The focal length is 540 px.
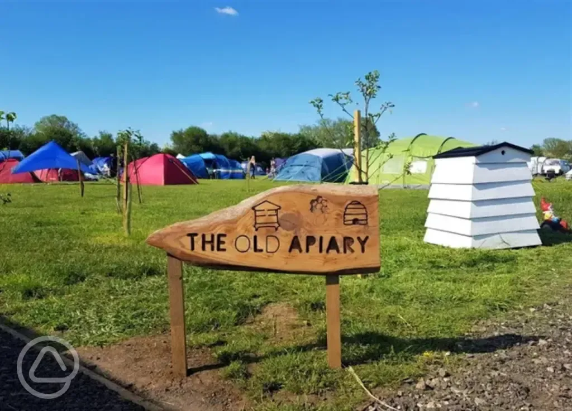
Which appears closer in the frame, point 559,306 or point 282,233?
point 282,233

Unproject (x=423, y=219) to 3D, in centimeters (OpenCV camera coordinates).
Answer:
(282, 29, 1099)

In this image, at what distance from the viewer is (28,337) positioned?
4234mm

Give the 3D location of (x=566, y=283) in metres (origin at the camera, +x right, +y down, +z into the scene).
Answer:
(3.06, 0.85, 5.84)

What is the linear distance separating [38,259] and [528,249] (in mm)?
6830

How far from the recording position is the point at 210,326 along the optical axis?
4.54 m

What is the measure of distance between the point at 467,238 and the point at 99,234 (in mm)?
6011

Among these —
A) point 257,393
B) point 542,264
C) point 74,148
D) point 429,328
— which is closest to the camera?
point 257,393

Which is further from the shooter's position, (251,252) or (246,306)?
(246,306)

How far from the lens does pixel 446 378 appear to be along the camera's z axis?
338cm

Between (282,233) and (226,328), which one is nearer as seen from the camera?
(282,233)

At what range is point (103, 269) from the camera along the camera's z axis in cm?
634

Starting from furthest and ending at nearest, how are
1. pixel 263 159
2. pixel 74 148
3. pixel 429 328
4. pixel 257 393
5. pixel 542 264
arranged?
pixel 263 159 → pixel 74 148 → pixel 542 264 → pixel 429 328 → pixel 257 393

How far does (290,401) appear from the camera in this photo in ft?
10.3

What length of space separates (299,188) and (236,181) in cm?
3281

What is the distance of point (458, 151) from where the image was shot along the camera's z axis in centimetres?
805

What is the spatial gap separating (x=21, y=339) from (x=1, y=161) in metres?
29.5

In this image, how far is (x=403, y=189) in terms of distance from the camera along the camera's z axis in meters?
23.3

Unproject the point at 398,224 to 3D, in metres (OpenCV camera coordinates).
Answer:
(2.18, 0.37, 10.35)

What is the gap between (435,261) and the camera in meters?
6.89

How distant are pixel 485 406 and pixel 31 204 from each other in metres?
14.9

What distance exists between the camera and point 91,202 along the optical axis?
639 inches

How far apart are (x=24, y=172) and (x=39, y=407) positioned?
25.9 m
